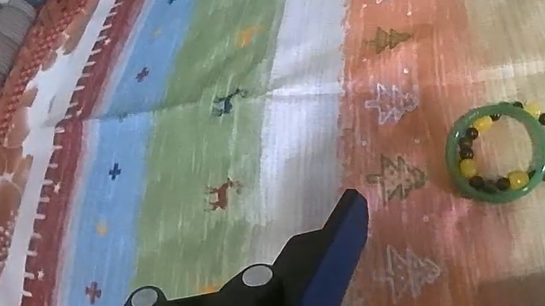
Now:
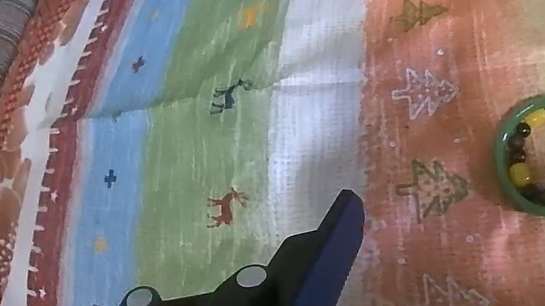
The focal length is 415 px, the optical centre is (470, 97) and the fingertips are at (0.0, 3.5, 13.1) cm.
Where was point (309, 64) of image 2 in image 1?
[297, 78]
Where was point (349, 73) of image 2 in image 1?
[330, 86]
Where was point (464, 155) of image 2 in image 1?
[423, 153]
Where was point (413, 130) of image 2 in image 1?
[382, 132]
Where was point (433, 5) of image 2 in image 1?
[401, 32]
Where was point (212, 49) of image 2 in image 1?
[212, 62]
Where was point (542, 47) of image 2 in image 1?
[490, 66]
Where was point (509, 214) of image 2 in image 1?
[458, 200]
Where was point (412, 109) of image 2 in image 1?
[381, 116]
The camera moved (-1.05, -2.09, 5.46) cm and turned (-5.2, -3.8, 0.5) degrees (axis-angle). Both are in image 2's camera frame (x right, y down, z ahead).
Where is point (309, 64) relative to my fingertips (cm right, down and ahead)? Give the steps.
Same point in image 1: (297, 78)
Lens distortion: noticeable, but triangulation still works here
Without the rotation = (297, 78) rotated by (5.2, 3.8, -0.5) degrees = (327, 42)
Shift in y = 42 - 64 = -22 px
Pixels from centre = 42 - 97 = -55 px
Depth = (focal length * move down - pixels from centre * move ahead) / shift = (415 * (-2.09) - (-55) * 5.46) / (-22) = (-867.35 - (-300.3)) / (-22) = -567.05 / (-22) = 25.8 cm
Right of the camera ~ -10.6 cm
Down from the camera ~ -2.2 cm
Offset = (right, down, depth) - fingertips = (-10.6, -2.2, 25.8) - (0.0, 3.5, 13.1) = (-10.6, -5.7, 12.7) cm
Between the fingers? no
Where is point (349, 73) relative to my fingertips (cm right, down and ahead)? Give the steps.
Same point in image 1: (330, 86)
Lens distortion: small
Without the rotation = (330, 86) rotated by (5.2, 3.8, -0.5) degrees = (359, 50)
Shift in y = 50 - 73 = -23 px
Pixels from centre = 50 - 97 = -47 px
Depth = (focal length * move down - pixels from centre * move ahead) / shift = (415 * (-2.09) - (-47) * 5.46) / (-23) = (-867.35 - (-256.62)) / (-23) = -610.73 / (-23) = 26.6 cm
Right of the camera ~ -8.0 cm
Down from the camera ~ -1.6 cm
Offset = (right, down, depth) - fingertips = (-8.0, -1.6, 26.6) - (0.0, 3.5, 13.1) = (-8.0, -5.1, 13.5) cm
Between the fingers? no
